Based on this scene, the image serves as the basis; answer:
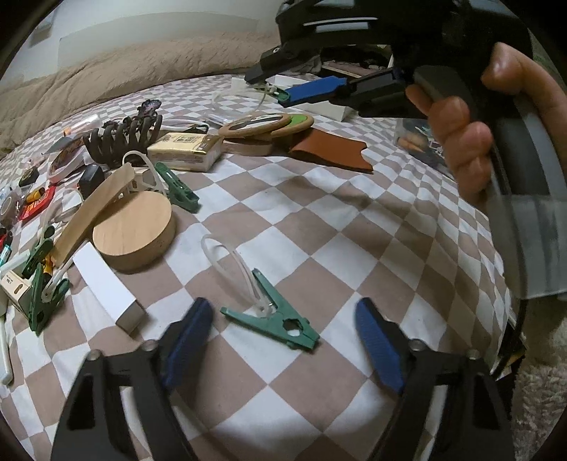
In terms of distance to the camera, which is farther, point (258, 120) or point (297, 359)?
point (258, 120)

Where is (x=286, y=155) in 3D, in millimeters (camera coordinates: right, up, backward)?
(7, 108, -253)

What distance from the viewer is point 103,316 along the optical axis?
0.095m

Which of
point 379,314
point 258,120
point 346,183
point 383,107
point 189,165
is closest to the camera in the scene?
point 379,314

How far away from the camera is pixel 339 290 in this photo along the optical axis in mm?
133

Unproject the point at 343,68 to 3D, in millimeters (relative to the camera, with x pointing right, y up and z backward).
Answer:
(373, 1040, -941)

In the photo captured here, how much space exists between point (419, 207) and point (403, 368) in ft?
0.726

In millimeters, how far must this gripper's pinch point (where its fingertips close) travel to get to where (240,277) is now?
28

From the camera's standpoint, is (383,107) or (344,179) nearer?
(383,107)

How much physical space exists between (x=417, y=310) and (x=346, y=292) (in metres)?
0.058

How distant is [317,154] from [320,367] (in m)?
0.226

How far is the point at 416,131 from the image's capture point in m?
0.367

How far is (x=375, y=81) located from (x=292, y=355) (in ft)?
0.581

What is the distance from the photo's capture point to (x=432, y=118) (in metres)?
0.066

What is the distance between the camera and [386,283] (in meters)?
0.142

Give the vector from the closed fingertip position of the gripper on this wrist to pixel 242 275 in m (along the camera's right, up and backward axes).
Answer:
(-0.023, 0.015, -0.001)

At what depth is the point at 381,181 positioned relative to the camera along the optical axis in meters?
0.251

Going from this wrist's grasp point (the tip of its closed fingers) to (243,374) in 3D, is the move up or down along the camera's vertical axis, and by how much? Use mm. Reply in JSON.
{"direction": "down", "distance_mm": 30}

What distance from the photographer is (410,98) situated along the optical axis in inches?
3.07

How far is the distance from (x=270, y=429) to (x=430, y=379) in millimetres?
74

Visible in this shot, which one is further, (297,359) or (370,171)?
(370,171)

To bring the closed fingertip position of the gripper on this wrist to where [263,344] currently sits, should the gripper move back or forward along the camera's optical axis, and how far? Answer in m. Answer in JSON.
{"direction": "back", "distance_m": 0.025}

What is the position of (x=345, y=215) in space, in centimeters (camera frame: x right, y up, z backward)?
(5.7, 2.5, -18.7)

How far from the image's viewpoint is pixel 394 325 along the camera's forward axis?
86mm

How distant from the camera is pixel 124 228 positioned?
0.400 ft

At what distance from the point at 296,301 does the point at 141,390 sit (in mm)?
96

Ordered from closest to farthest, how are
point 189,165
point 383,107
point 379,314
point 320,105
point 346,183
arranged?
1. point 379,314
2. point 383,107
3. point 189,165
4. point 346,183
5. point 320,105
